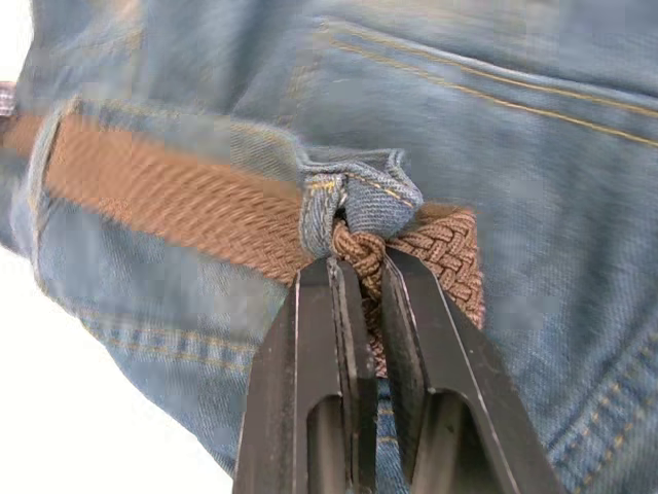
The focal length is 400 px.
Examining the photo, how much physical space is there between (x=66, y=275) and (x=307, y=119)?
10.0 cm

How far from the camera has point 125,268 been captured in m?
0.126

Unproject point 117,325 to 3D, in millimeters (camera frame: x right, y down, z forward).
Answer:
(-66, 26, 124)

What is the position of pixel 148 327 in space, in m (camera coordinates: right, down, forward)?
(-0.054, 0.026, 0.120)

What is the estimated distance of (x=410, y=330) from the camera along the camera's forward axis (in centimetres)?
6.4

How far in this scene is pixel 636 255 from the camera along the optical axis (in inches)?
3.35

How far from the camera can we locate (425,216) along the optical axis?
0.367ft

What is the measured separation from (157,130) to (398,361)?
112 millimetres

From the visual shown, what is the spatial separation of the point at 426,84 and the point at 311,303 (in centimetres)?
8.9

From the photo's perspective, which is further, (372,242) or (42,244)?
(42,244)

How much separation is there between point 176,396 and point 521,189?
0.362 feet

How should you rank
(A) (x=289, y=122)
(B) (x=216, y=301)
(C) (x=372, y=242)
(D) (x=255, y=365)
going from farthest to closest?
1. (A) (x=289, y=122)
2. (B) (x=216, y=301)
3. (C) (x=372, y=242)
4. (D) (x=255, y=365)

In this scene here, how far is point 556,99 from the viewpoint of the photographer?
10.4 cm

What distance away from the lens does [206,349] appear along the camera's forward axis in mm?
111

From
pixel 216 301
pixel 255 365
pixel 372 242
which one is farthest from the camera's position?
pixel 216 301

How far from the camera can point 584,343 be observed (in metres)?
0.088

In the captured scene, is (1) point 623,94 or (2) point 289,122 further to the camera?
(2) point 289,122

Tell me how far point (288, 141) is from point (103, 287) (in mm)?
76

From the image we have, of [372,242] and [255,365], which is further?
[372,242]

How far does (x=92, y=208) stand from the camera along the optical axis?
0.443 feet

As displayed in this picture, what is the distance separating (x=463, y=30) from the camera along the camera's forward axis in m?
0.124

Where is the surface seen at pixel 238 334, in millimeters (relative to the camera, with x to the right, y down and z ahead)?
(-24, 25, 108)

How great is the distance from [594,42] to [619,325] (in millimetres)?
73
